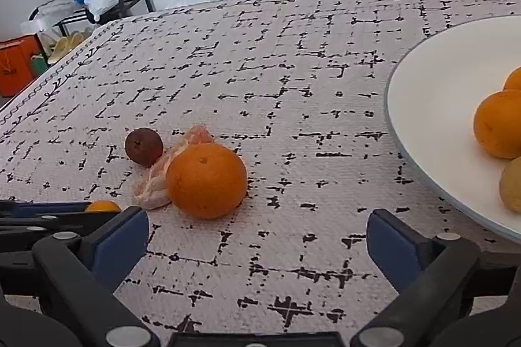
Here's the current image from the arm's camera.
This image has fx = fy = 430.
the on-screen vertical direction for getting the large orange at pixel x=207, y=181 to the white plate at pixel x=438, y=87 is up
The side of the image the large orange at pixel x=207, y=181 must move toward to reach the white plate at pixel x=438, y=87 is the right.
